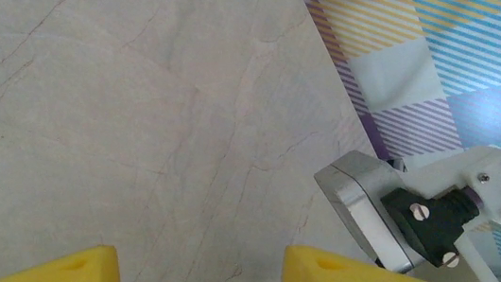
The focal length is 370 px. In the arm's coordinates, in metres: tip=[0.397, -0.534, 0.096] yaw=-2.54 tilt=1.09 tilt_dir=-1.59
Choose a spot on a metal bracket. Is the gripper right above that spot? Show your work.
Metal bracket: pixel (364, 203)
Where the gripper would land: (61, 263)
Gap right in the image ~ 0.068 m
Gap up in the image ~ 0.019 m
Image right, in the arm's axes = (cos(yaw), sin(yaw)) = (cos(-2.54), sin(-2.54)) = (-0.824, -0.566)
Image up, in the arm's axes = (-sin(yaw), cos(yaw)) = (0.566, -0.824)
Move = gap right * image right + gap up * image up = 0.068 * (-0.824, -0.566) + 0.019 * (0.566, -0.824) = (-0.045, -0.054) m
New position = tip + move = (0.397, -0.534) + (-0.045, -0.054) = (0.352, -0.588) m
Length of the move = sqrt((-0.045)**2 + (-0.054)**2) = 0.070 m
Lined up (within 0.02 m)? 0.070 >= 0.02, so no
